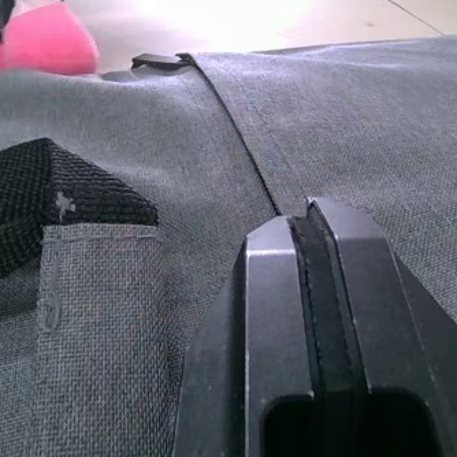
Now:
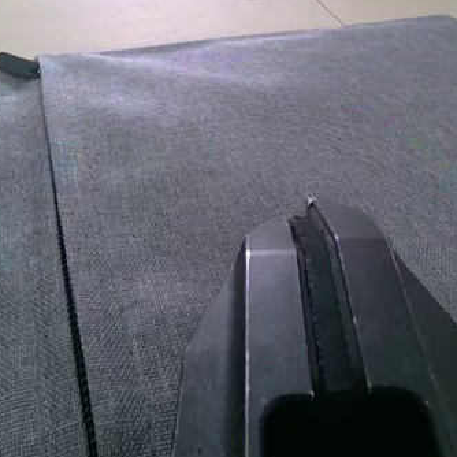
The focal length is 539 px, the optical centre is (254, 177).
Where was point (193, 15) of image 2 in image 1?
[322, 41]
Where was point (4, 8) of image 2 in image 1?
[158, 41]
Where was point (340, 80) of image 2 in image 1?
out of view
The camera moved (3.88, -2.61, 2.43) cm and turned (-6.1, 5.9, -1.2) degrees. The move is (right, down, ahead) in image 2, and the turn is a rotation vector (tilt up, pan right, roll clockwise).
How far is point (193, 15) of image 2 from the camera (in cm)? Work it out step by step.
Same point in image 1: (322, 41)
Lens distortion: small
Without the rotation = (322, 41) rotated by (6.1, -5.9, 1.2) degrees = (271, -20)
Parallax in x = 271 − 193 = 78 px
Pixels from centre = 271 − 254 = 17 px
Depth = (focal length × move right − pixels from centre × move ahead) ÷ parallax = (539 × 3.88 − 17 × 2.43) ÷ 78 = (2091.32 − 41.31) ÷ 78 = 2050.01 ÷ 78 = 26.3 cm
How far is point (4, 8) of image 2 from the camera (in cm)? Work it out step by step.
Same point in image 1: (158, 41)
Lens distortion: small
Without the rotation = (158, 41) rotated by (6.1, -5.9, 1.2) degrees = (99, -29)
Parallax in x = 99 − 4 = 95 px
Pixels from centre = 99 − 254 = -155 px
Depth = (focal length × move right − pixels from centre × move ahead) ÷ parallax = (539 × 3.88 − (-155) × 2.43) ÷ 95 = (2091.32 − (-376.65)) ÷ 95 = 2467.97 ÷ 95 = 26.0 cm
